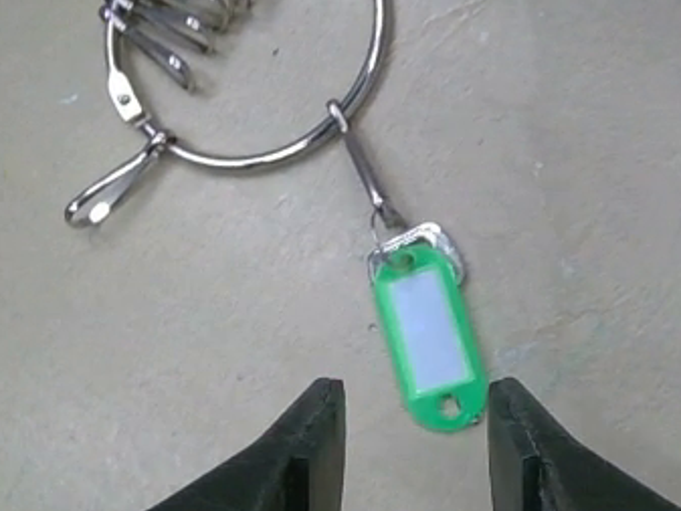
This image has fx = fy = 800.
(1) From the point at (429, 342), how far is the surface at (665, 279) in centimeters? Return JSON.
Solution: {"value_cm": 6.2}
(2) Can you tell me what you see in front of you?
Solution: I see a large silver metal ring with several metal clips on it, one of them holding a green plastic tag, all lying on a grey surface with my dark gripper fingers at the bottom edge.
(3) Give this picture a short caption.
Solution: A green key tag hangs from a clip on a large metal ring.
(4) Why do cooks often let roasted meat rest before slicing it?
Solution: Resting helps the meat hold on to its juices when it is cut.
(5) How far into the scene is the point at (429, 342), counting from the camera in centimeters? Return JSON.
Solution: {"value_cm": 20.3}
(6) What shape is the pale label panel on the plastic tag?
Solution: It is a rectangle.
